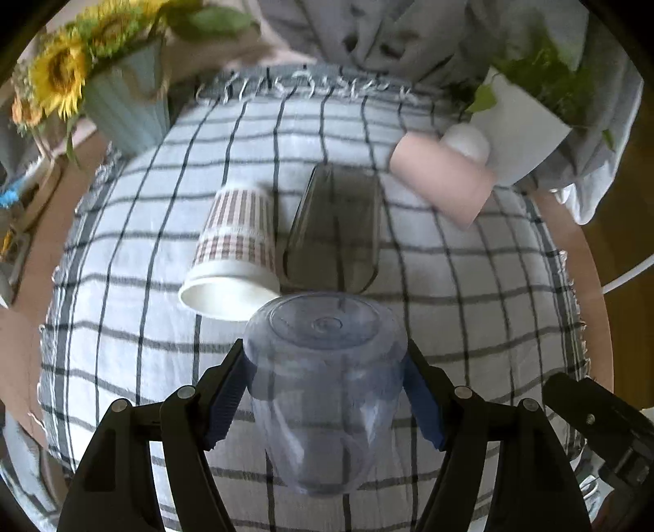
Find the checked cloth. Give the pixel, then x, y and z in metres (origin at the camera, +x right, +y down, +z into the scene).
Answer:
(469, 307), at (0.141, 0.028, 0.214)

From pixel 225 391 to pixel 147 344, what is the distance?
157 millimetres

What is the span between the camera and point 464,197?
0.667 ft

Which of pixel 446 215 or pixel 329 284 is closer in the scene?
pixel 329 284

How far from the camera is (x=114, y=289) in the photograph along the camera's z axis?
0.623 ft

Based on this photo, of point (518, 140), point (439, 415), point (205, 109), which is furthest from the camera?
point (205, 109)

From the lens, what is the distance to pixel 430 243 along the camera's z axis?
0.237 meters

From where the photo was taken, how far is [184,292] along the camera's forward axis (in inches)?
5.65

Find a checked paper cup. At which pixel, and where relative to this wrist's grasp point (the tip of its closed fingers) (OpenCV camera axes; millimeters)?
(232, 253), offset (-55, -50, 14)

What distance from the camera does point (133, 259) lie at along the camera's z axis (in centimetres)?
20.4

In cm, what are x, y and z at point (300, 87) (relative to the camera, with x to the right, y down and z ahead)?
(-3.8, -31.1, 32.2)

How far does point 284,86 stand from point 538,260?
0.462m

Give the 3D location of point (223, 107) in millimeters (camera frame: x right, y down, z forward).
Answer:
(-163, -277, 313)

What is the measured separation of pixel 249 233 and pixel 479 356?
223 mm

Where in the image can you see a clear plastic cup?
(324, 368)

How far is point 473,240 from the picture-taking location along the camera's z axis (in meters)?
0.245

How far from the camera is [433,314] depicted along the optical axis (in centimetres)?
20.8

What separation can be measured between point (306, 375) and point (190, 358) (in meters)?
0.144

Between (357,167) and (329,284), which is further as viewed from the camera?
(357,167)

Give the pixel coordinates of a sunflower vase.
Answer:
(126, 106)

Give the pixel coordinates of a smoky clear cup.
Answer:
[335, 228]

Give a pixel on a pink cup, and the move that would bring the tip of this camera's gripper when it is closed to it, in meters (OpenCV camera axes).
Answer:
(442,179), offset (0.115, -0.131, 0.082)

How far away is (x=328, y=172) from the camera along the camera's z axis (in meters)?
0.263
